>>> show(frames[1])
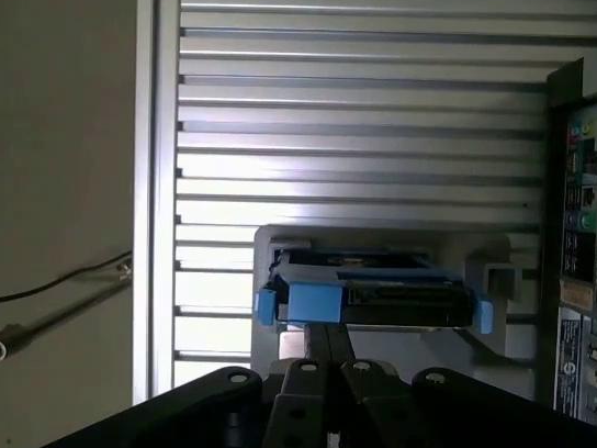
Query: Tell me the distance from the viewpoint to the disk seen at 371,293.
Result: 220 millimeters
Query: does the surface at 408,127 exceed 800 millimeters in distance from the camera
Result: no
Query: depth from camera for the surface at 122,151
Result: 1165 millimeters
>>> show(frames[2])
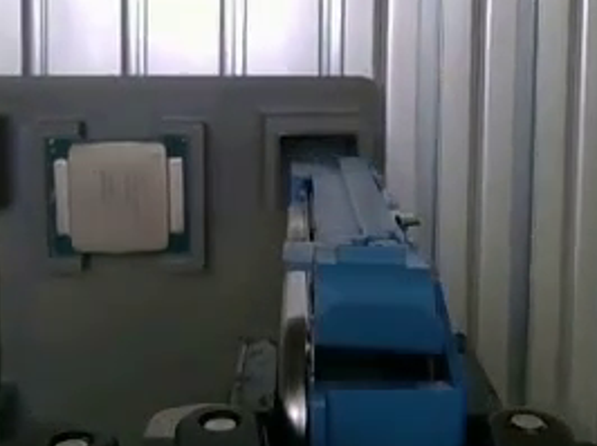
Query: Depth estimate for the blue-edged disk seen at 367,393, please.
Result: 127 millimeters
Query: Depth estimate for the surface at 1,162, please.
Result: 335 millimeters
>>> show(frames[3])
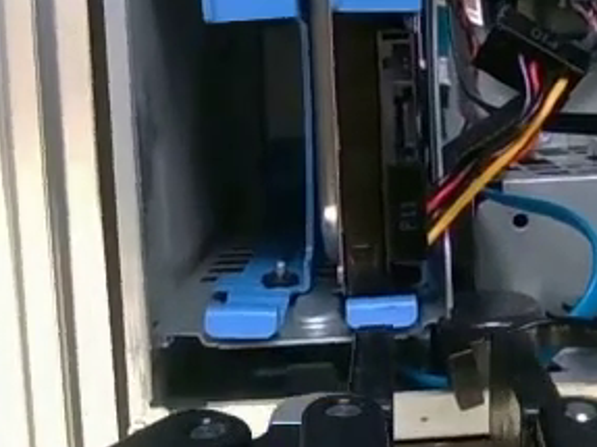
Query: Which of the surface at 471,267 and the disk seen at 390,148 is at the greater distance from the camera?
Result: the surface at 471,267
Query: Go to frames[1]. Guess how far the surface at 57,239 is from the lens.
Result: 1182 millimeters
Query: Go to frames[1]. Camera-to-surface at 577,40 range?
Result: 360 millimeters
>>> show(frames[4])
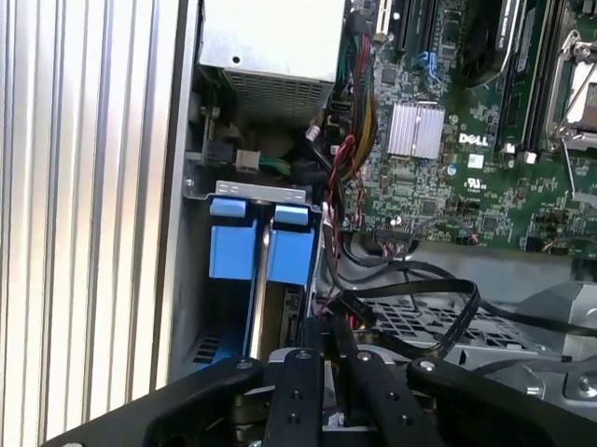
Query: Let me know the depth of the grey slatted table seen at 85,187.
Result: 336 millimeters
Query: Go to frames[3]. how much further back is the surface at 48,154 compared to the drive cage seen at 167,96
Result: 139 millimeters
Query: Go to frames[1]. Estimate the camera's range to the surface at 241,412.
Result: 106 millimeters
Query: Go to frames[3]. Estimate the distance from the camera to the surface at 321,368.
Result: 189 millimeters
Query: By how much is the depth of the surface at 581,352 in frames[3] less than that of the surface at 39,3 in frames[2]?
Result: 151 millimeters
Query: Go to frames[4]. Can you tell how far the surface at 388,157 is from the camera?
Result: 316 millimeters
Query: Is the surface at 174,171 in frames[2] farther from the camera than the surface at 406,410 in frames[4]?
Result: yes
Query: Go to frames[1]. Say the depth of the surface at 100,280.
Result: 1185 millimeters
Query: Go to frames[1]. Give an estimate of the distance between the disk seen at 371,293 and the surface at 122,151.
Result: 1100 millimeters
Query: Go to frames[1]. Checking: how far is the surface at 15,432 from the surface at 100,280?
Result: 525 millimeters
